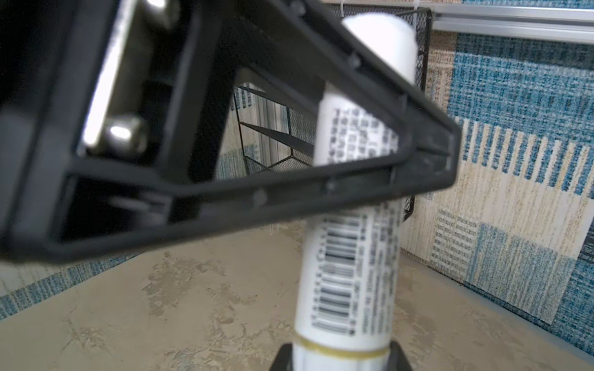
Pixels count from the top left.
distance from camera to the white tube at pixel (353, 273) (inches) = 3.0
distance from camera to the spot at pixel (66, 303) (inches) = 21.8
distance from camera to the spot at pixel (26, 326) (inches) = 20.6
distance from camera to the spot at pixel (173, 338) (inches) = 19.1
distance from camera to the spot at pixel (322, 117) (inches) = 3.4
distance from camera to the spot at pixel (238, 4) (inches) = 2.7
